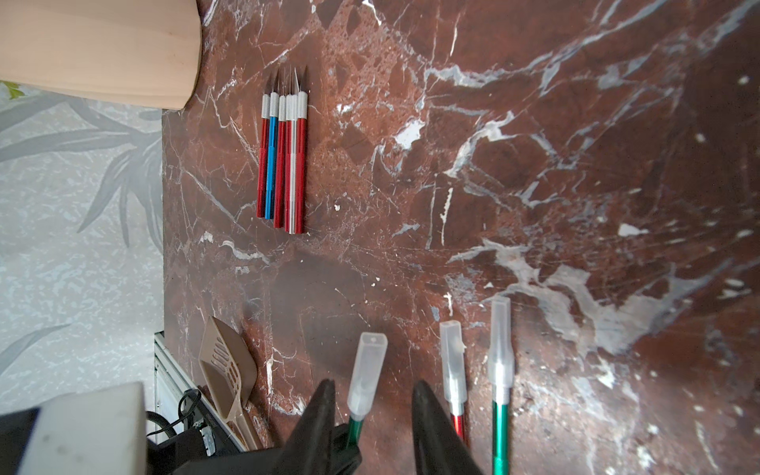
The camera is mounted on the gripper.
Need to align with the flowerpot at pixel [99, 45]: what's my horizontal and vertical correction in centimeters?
Left by 30.0 centimetres / up by 13.5 centimetres
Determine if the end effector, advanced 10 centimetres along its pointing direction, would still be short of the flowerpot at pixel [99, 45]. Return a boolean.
True
